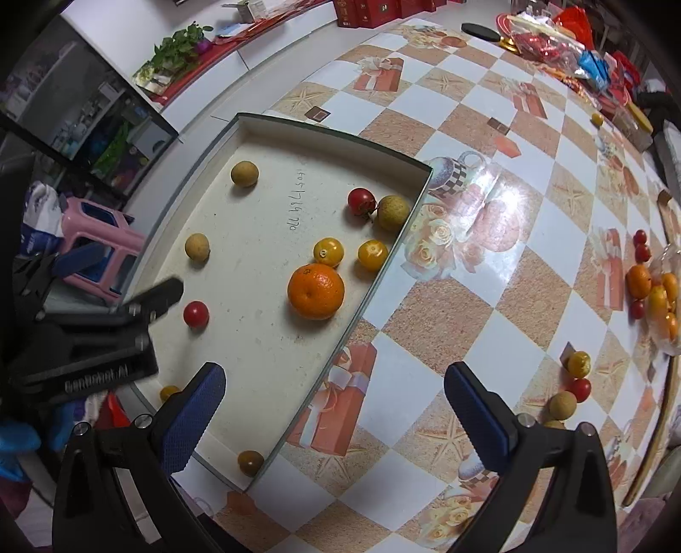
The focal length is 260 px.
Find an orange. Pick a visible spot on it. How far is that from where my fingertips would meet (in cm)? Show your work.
Where the fingertips would meet: at (336, 362), depth ≈ 12.9 cm
Orange: at (315, 286), depth ≈ 16.8 cm
Ahead = object depth - fingertip depth = 16.8 - 12.9 = 3.9 cm
Right of the fingertips ≈ -1.3 cm
Down from the fingertips ≈ -3.9 cm
Straight-line distance = sqrt(ahead^2 + right^2 + down^2) = sqrt(3.9^2 + (-1.3)^2 + (-3.9)^2) = 5.7 cm
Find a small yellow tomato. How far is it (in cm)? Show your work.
Location: (330, 252)
Opposite edges: (314, 246), (343, 255)
Apparent size = sqrt((343 - 314)^2 + (255 - 246)^2) = 30 px
Physical size ≈ 2.2 cm
Distance = focal length * physical size / apparent size = 260 * 2.2 / 30 = 19.1 cm
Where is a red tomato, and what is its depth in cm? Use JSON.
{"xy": [195, 315], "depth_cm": 19.4}
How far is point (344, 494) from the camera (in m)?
0.167
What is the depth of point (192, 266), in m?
0.227
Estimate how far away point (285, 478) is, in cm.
17.9
